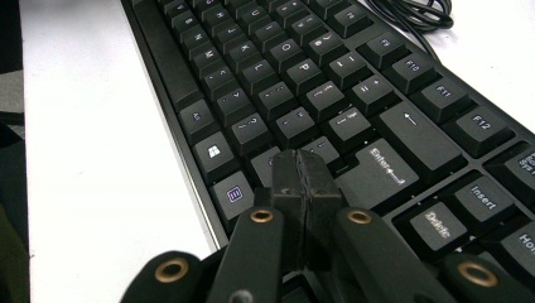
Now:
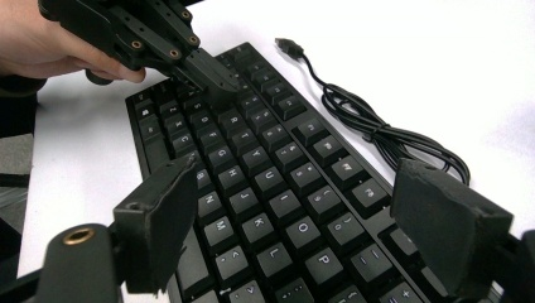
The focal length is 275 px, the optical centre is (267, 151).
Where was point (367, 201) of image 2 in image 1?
[348, 22]
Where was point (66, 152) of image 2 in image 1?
[56, 28]
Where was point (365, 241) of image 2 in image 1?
[343, 54]
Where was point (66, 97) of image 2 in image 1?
out of view
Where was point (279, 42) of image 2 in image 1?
out of view
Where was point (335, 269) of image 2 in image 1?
[314, 73]
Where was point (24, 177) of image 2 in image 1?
[22, 115]
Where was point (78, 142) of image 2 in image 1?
[67, 19]
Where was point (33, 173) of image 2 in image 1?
[26, 47]
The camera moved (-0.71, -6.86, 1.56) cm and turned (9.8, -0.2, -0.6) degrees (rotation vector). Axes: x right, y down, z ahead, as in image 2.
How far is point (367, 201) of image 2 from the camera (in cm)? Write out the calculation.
In image 1: (348, 22)
Lens distortion: small
With the camera's turn undone = (348, 22) rotated by (-9.8, 0.2, 0.6) degrees = (345, 76)
Disparity in y = 76 − 201 = -125 px
Pixels from centre = 76 − 151 = -75 px
Depth = (focal length × move down − pixels from centre × move ahead) ÷ disparity = (275 × (-6.86) − (-75) × 1.56) ÷ (-125) = (-1886.5 − (-117)) ÷ (-125) = -1769.5 ÷ (-125) = 14.2 cm
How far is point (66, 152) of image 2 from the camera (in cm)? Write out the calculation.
In image 1: (56, 28)
Lens distortion: small
With the camera's turn undone = (56, 28) rotated by (-9.8, 0.2, 0.6) degrees = (71, 79)
Disparity in y = 79 − 152 = -73 px
Pixels from centre = 79 − 151 = -72 px
Depth = (focal length × move down − pixels from centre × move ahead) ÷ disparity = (275 × (-6.86) − (-72) × 1.56) ÷ (-73) = (-1886.5 − (-112.32)) ÷ (-73) = -1774.18 ÷ (-73) = 24.3 cm
